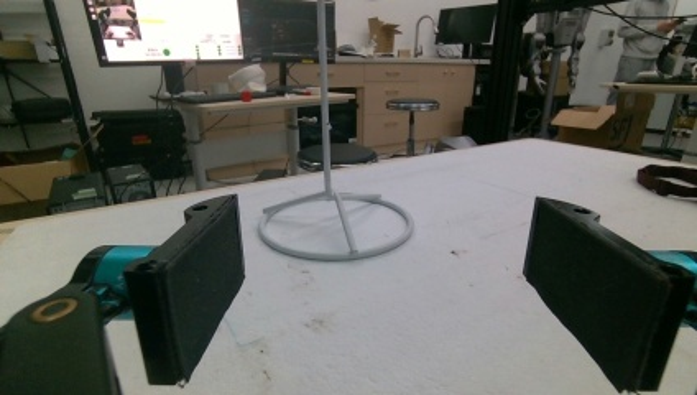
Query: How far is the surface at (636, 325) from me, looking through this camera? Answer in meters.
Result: 0.062 meters
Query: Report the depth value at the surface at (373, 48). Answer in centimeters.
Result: 311.7 centimeters
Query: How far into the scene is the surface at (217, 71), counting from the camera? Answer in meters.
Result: 1.993 meters
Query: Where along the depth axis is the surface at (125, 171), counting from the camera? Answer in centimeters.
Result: 158.9 centimeters
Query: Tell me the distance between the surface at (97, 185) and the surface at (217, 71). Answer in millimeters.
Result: 941 millimeters
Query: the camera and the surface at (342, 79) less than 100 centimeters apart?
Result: no
